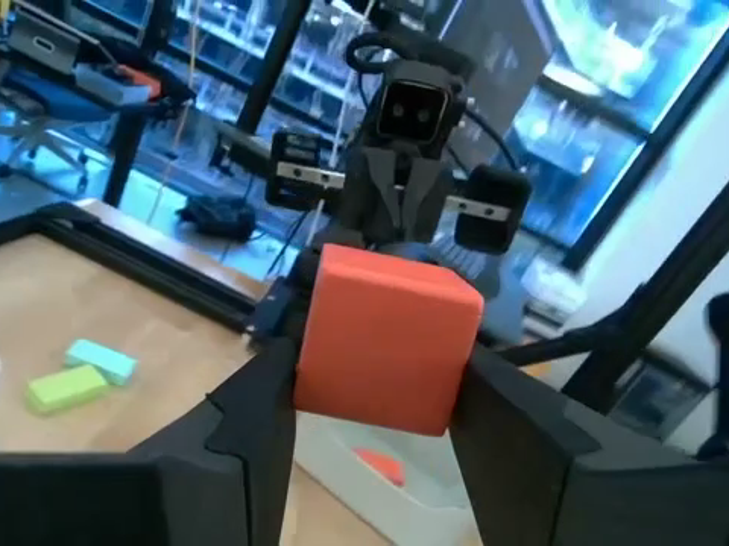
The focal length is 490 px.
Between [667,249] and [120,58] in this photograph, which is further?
[667,249]

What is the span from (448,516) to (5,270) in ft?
1.75

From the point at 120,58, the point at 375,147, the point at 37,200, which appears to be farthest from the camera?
the point at 37,200

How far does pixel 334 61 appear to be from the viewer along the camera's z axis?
3.08 metres

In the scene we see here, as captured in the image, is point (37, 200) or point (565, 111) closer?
point (37, 200)

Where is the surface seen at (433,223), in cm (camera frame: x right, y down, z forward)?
(4.8, -3.5, 35.6)

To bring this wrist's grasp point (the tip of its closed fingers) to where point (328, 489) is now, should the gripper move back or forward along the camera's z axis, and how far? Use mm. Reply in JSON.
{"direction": "forward", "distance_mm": 372}

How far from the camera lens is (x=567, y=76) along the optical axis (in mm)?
3145

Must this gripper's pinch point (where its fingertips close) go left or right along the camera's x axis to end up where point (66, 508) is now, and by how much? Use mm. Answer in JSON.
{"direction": "left", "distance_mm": 23}

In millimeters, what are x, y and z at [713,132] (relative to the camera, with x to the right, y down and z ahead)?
(1875, -759, 2800)

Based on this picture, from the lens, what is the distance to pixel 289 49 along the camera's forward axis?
1.07 m

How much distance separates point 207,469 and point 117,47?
2347mm

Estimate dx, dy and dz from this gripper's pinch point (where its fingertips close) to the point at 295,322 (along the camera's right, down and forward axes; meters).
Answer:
(-0.092, 0.044, 0.523)

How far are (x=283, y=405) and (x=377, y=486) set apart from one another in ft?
1.36

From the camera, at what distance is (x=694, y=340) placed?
3.07m

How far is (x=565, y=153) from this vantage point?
3266 millimetres

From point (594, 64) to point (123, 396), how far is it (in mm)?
3404

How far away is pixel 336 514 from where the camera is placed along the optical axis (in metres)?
0.47

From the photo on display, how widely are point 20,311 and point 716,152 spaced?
3.24 metres

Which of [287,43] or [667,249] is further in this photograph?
[667,249]

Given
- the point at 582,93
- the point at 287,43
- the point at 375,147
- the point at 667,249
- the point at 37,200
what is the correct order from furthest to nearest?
the point at 582,93 → the point at 667,249 → the point at 37,200 → the point at 287,43 → the point at 375,147

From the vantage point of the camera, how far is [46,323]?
0.48 meters

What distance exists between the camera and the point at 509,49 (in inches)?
41.04

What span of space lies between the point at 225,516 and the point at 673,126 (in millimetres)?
3645

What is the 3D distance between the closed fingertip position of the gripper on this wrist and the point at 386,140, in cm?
27.7

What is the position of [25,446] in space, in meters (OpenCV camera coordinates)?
(-0.269, 0.138, 0.363)

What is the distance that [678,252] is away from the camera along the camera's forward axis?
594 millimetres
